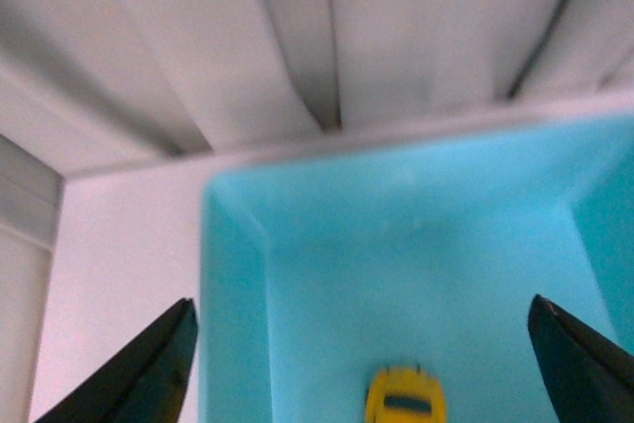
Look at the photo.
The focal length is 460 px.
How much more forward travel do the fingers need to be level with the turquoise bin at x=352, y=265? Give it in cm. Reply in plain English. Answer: 18.1 centimeters from the fingertips.
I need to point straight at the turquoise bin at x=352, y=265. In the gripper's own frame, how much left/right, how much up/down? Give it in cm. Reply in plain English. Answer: Move 1.8 centimeters right and 12.8 centimeters down.
